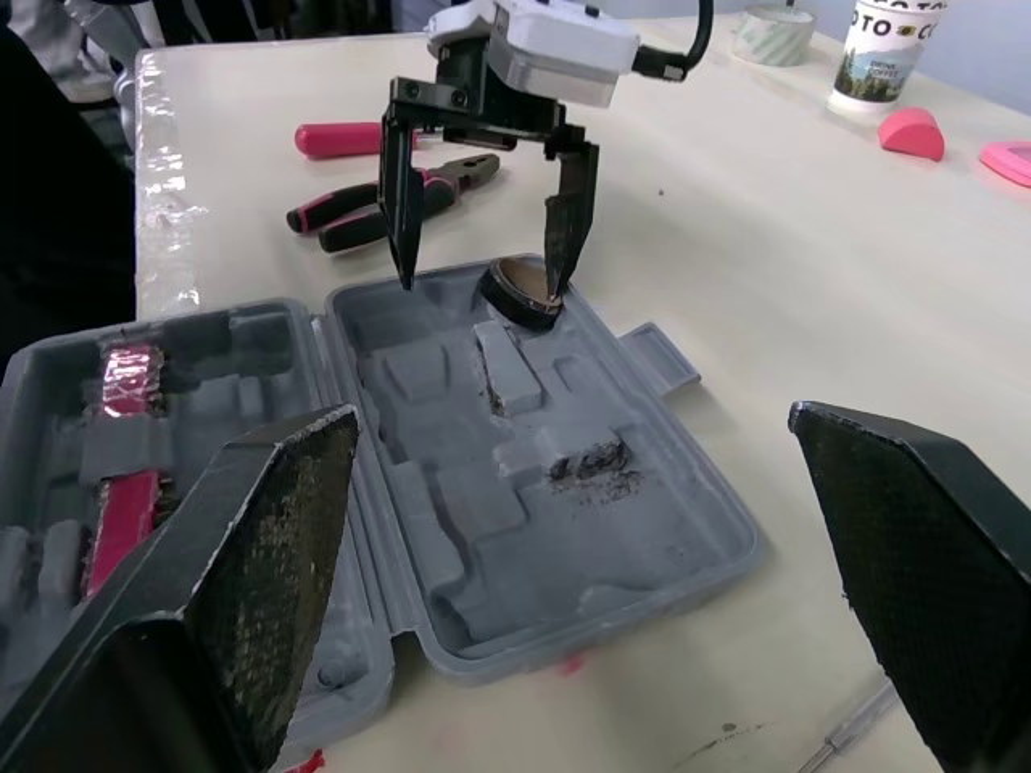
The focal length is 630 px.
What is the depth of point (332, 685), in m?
0.176
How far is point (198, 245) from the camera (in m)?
0.380
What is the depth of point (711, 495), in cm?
23.1
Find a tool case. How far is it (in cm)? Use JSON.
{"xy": [538, 511], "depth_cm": 23.3}
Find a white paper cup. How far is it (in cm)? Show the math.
Location: (886, 41)
Edge pixels: (846, 43), (915, 62)
Apparent size = √((915 − 846)² + (62 − 43)²) = 72 px
True size ≈ 5.7 cm
Depth = focal length × true size / apparent size = 630 × 5.7 / 72 = 49.9 cm
